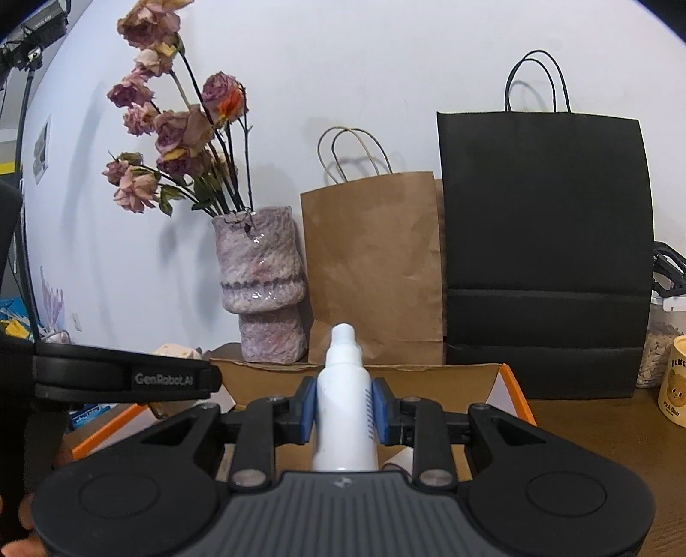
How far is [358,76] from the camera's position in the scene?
15.67 inches

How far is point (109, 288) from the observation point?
869mm

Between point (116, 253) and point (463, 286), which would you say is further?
point (116, 253)

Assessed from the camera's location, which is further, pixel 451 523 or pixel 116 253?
pixel 116 253

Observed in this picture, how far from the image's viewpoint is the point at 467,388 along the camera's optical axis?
284 mm

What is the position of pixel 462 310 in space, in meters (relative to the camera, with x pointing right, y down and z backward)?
(0.131, 0.001, -0.335)

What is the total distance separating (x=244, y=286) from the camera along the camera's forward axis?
0.435 meters

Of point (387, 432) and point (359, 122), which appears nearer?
point (387, 432)

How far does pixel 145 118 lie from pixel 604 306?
702mm

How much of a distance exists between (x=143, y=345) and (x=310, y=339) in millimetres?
674

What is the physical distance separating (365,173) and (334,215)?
0.281 ft

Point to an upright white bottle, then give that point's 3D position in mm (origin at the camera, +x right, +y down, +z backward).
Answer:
(345,399), at (1, 36, -124)

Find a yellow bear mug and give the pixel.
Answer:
(673, 394)

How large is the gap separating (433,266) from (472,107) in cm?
24.0

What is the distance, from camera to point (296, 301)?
1.541 feet

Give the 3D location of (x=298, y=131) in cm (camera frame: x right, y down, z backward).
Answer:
(-7.6, -29.5, -46.6)

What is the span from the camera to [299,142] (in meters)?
0.471

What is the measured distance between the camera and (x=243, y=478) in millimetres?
56

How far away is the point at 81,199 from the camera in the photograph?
0.846 metres
